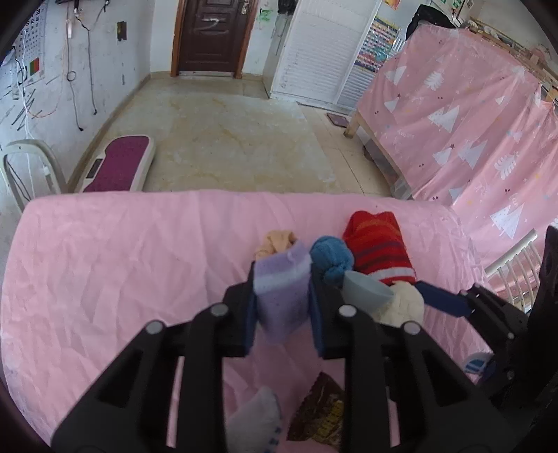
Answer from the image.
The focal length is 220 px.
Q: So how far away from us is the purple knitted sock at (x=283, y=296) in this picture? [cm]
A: 9
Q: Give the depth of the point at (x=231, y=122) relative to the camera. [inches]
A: 62
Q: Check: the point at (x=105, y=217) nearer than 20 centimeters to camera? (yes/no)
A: yes
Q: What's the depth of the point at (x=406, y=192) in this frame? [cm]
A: 127
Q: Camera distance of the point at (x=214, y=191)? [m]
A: 0.17
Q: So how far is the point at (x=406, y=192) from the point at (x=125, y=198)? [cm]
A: 150
